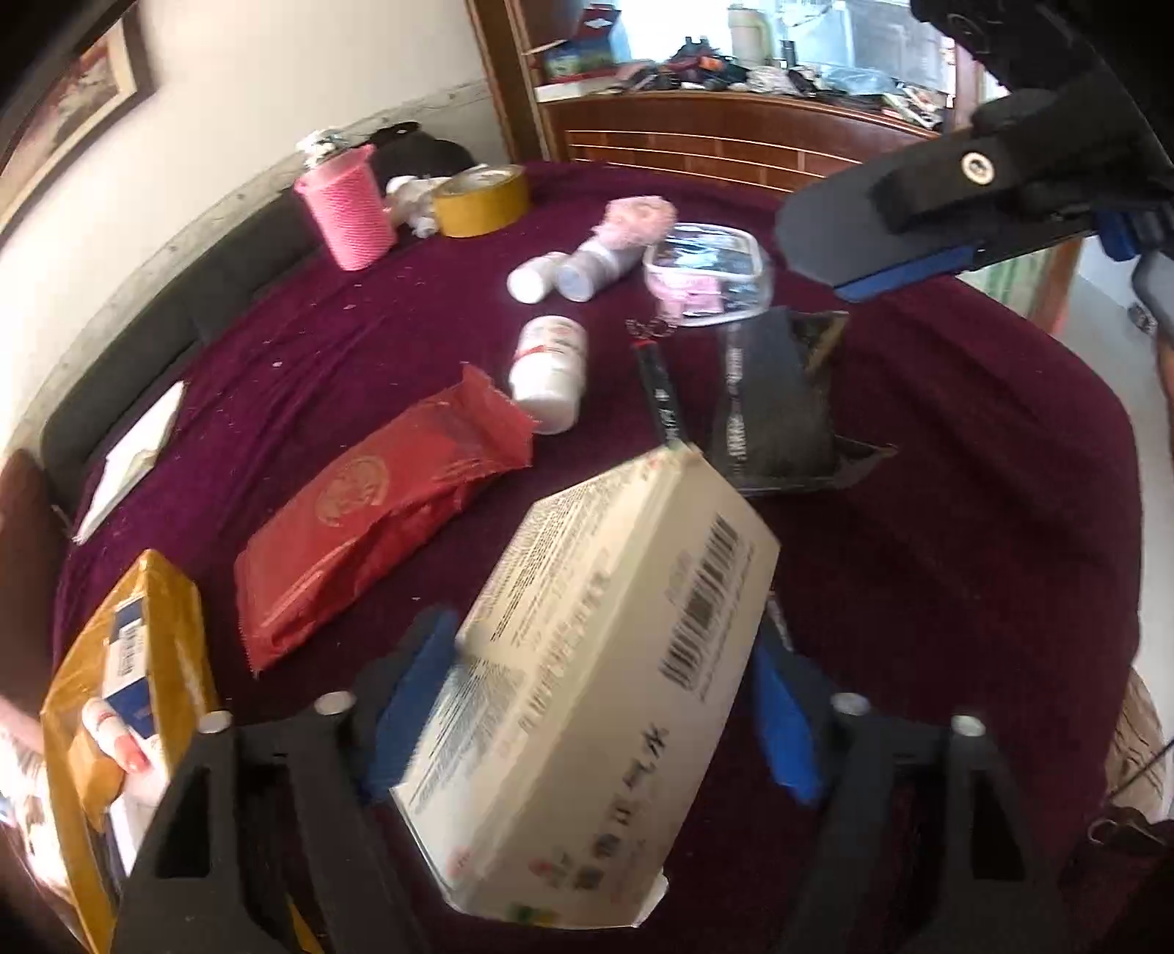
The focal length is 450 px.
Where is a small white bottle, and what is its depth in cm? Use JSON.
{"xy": [548, 376], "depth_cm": 19.2}
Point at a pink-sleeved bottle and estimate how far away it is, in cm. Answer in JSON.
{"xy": [340, 190], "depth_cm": 34.6}
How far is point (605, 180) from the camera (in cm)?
43.2
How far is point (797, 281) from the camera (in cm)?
25.7
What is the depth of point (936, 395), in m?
0.18
